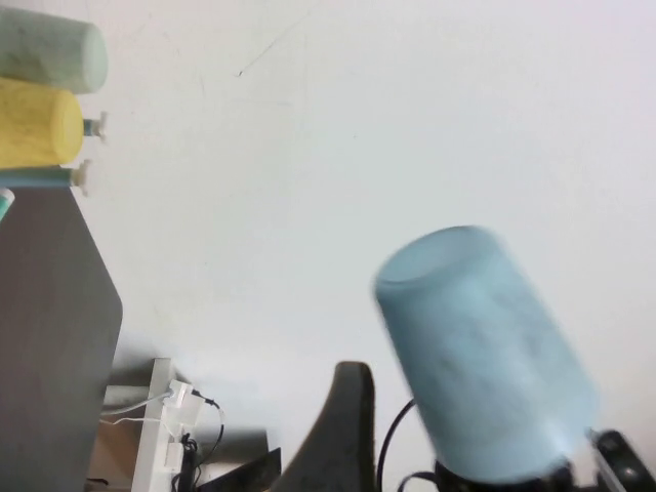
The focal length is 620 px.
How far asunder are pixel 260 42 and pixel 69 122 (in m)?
0.232

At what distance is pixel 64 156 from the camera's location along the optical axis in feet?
1.638

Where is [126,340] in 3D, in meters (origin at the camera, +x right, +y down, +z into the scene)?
(-0.378, 0.165, 1.162)

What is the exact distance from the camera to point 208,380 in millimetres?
1290

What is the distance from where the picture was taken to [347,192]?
32.60 inches

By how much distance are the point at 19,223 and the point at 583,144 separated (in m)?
0.677

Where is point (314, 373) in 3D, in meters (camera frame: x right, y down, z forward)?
(-0.033, 0.245, 1.255)

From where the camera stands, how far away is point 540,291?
3.328ft

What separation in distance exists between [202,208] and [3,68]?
0.358 meters

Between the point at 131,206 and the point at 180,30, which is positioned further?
the point at 131,206

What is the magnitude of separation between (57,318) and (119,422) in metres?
0.490

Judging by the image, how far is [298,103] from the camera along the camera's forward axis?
713 mm

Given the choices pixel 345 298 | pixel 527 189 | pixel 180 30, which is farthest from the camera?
pixel 345 298

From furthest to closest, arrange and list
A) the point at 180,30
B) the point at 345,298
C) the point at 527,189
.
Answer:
the point at 345,298, the point at 527,189, the point at 180,30

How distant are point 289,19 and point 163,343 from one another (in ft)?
2.379

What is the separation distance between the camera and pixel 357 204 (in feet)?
2.782

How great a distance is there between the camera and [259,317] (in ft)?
3.554

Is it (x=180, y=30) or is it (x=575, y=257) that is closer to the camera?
(x=180, y=30)

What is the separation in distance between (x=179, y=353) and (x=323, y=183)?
549mm

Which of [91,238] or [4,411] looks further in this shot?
[91,238]

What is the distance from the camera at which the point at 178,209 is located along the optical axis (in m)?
0.863

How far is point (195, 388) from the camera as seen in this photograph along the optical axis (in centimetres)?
130.7

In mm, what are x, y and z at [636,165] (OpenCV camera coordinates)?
(383, -109, 788)
